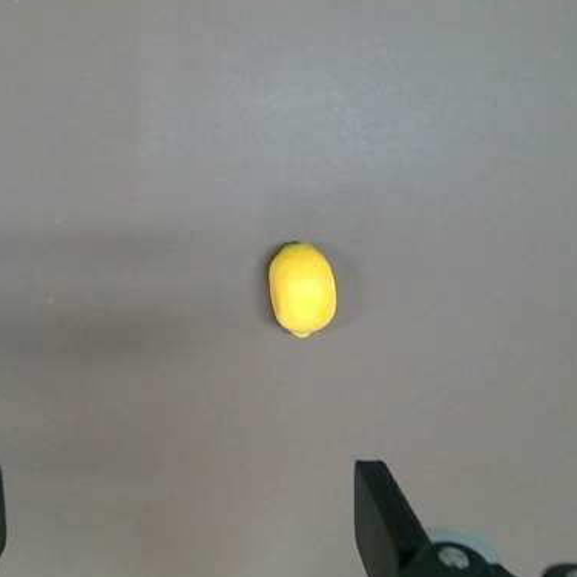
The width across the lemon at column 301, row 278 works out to 6 cm.
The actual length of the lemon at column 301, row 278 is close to 9 cm.
